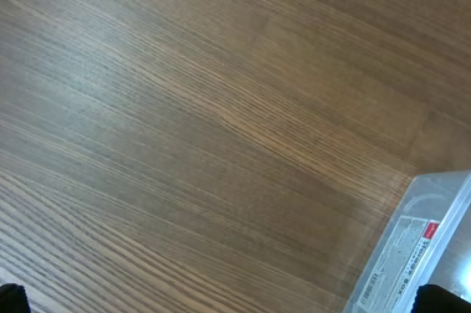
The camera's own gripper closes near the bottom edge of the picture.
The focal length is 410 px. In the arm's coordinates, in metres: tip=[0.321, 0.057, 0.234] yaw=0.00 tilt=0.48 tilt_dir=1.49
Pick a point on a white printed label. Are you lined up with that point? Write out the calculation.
White printed label: at (404, 247)
Spot straight below the gripper: (210, 208)
Error right in the image ≈ 0.146 m
Error up in the image ≈ -0.024 m
Image right, in the arm's axes = (cos(yaw), sin(yaw)) = (cos(0.00), sin(0.00)) = (1.000, 0.000)
Image up, in the arm's axes = (-sin(yaw), cos(yaw)) = (0.000, 1.000)
Move = error right × image right + error up × image up = 0.146 × (1.000, 0.000) + (-0.024) × (0.000, 1.000) = (0.146, -0.024) m
New position = tip + move = (0.321, 0.057) + (0.146, -0.024) = (0.467, 0.033) m
Distance to move = √(0.146² + (-0.024)²) = 0.148 m
Lined up (within 0.02 m)? 0.148 ≥ 0.02, so no
